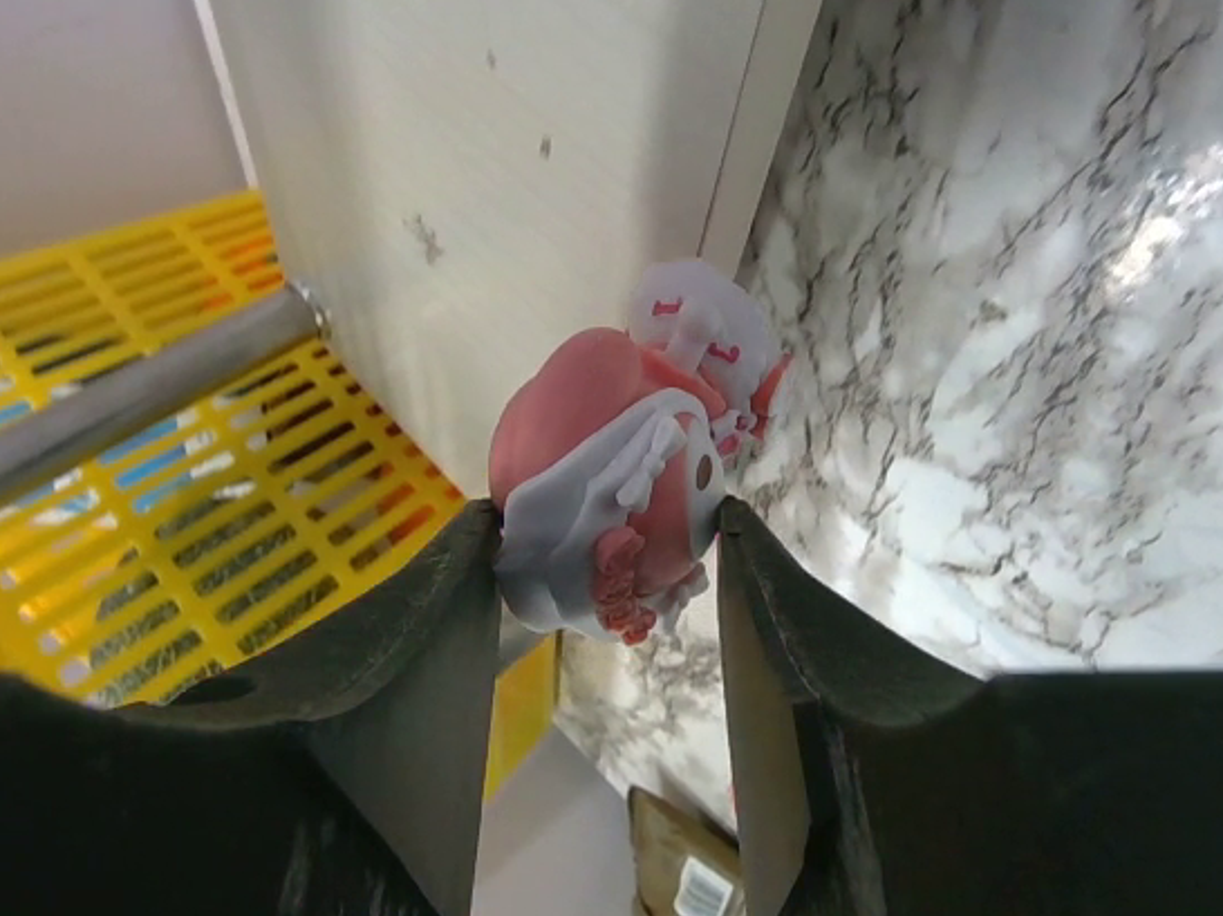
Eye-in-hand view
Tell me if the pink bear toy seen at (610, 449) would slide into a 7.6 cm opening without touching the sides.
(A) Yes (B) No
(A) Yes
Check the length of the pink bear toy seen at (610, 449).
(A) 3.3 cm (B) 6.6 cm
(B) 6.6 cm
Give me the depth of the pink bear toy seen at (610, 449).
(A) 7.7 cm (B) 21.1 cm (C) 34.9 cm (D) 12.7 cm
(D) 12.7 cm
